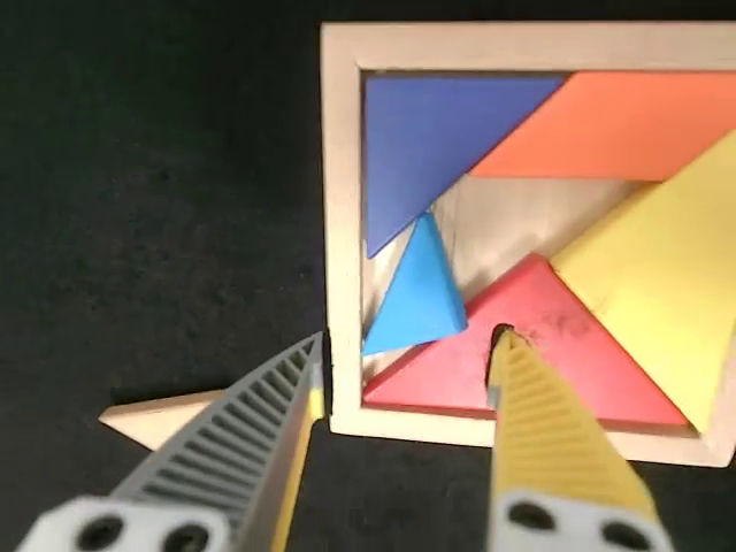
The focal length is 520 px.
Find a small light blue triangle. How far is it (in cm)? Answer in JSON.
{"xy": [416, 293], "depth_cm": 15.5}
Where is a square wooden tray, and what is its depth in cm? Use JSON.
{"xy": [343, 230], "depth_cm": 15.3}
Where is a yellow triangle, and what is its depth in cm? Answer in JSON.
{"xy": [667, 265], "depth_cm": 14.3}
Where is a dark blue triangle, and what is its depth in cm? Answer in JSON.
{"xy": [426, 138], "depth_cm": 14.2}
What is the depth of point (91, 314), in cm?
17.6
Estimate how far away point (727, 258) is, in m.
0.141
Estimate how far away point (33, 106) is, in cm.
15.3
